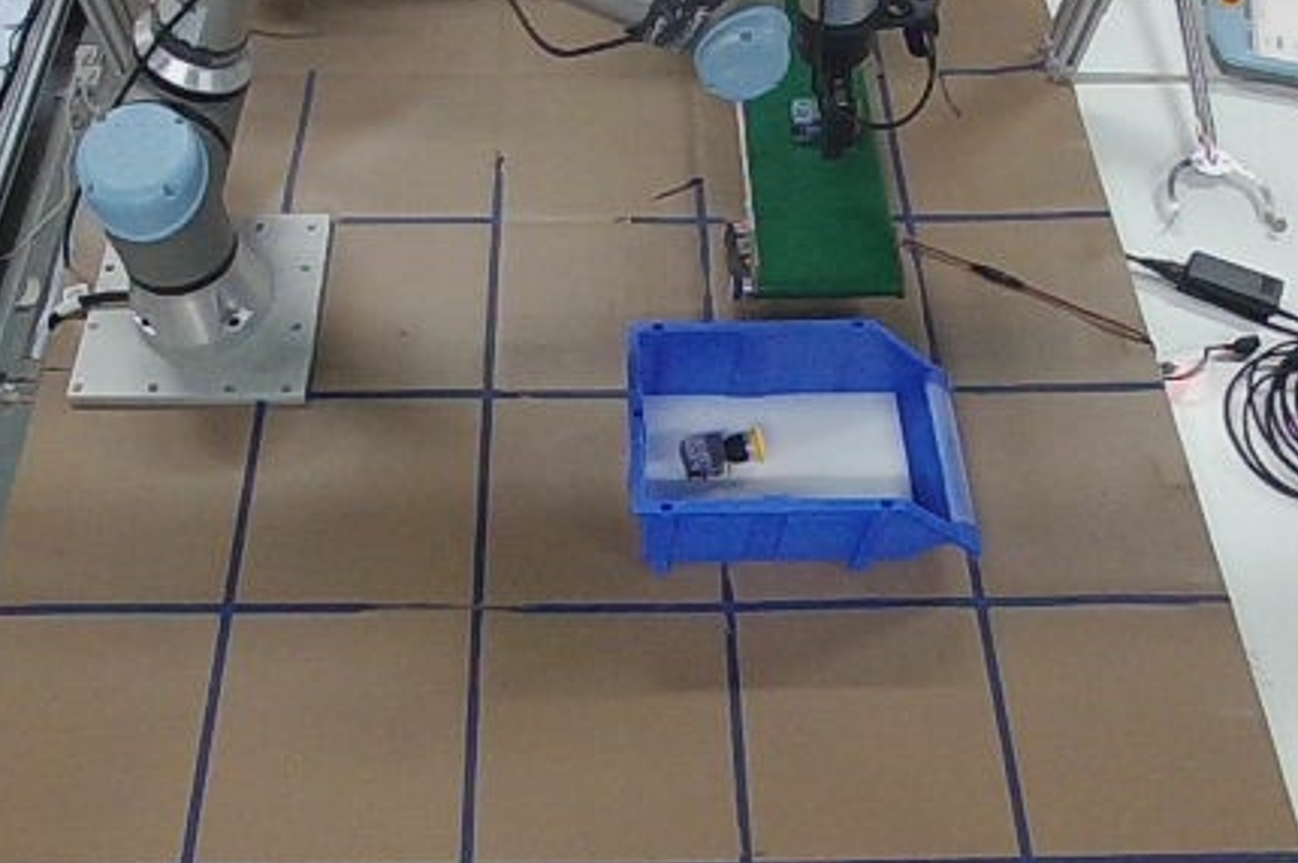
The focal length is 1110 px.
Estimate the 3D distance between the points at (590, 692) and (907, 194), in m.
0.702
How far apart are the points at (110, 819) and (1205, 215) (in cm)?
140.2
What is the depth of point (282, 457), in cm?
114.7
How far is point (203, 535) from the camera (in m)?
1.104
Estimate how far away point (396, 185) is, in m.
1.326
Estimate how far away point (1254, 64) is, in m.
1.483
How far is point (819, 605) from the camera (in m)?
1.059
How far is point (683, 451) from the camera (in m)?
1.096
